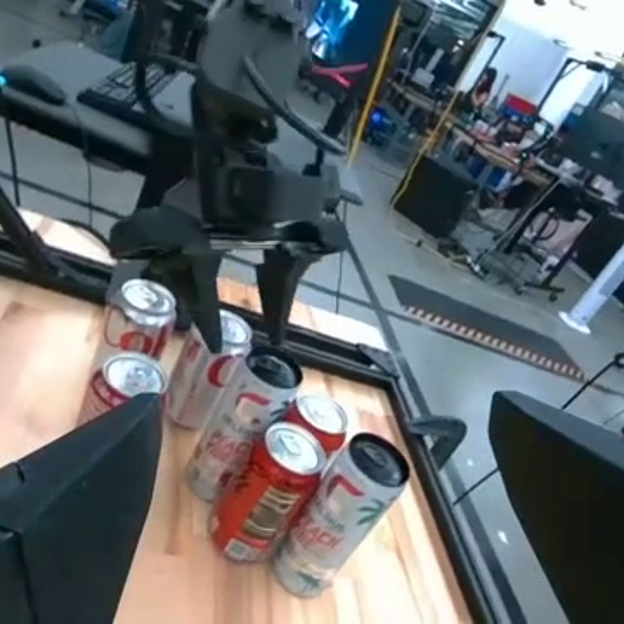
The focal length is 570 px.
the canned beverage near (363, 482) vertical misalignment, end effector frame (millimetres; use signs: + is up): -213
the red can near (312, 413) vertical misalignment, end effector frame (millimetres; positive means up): -208
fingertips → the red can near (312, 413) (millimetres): 414
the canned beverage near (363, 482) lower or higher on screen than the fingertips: lower
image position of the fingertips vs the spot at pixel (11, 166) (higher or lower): lower
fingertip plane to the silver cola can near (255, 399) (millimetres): 326
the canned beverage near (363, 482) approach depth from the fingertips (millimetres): 262
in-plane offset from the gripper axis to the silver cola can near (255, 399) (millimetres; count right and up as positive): [-32, -177]
